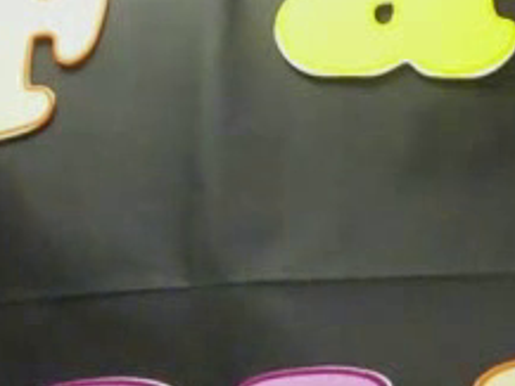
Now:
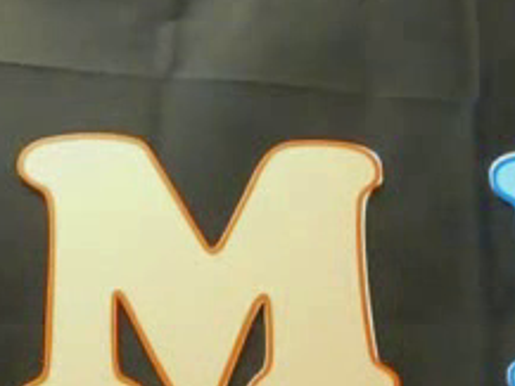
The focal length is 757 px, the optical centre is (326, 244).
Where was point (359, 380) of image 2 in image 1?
out of view
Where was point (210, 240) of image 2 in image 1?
out of view
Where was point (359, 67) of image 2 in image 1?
out of view
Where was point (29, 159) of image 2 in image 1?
out of view
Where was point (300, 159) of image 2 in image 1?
out of view
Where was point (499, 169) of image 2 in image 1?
out of view
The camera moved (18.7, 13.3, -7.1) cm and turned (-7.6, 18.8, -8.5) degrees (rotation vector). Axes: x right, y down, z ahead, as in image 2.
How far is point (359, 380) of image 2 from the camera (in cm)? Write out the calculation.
In image 1: out of view, so can't triangulate
Depth ≈ 67.0 cm
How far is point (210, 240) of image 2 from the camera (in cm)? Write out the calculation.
In image 1: out of view, so can't triangulate
Depth ≈ 66.9 cm
